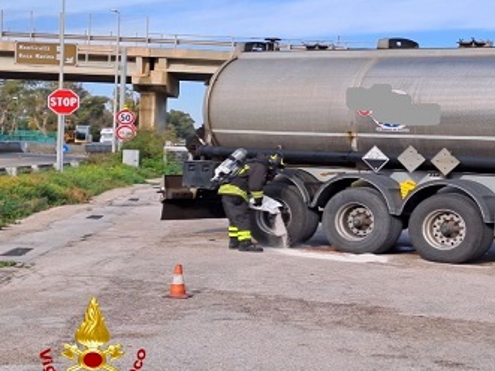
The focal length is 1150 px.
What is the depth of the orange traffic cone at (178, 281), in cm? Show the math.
Opposite edges: (178, 263), (178, 298)
Real span ≈ 35.8 cm
Span in pixels = 298 − 263 = 35 px
Depth = focal length × real span ÷ span in pixels = 1150 × 35.8 ÷ 35 = 1176.3 cm
